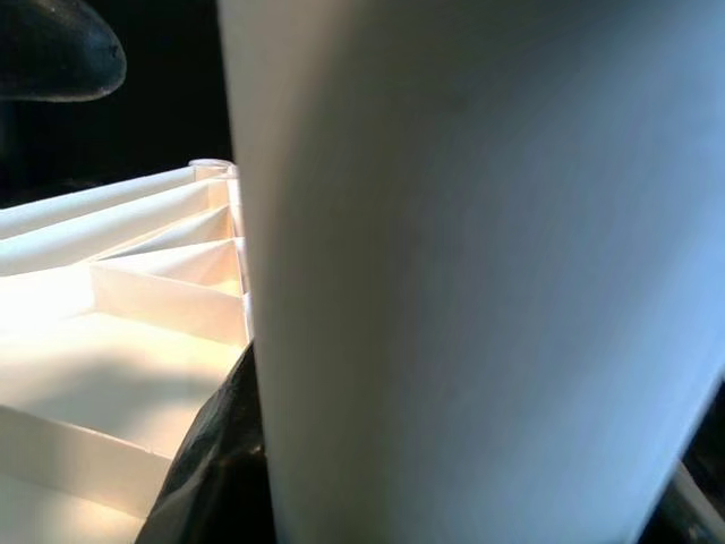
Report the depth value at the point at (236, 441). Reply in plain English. 6cm or so.
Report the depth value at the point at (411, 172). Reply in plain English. 5cm or so.
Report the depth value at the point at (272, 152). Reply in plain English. 5cm or so.
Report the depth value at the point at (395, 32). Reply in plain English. 5cm or so.
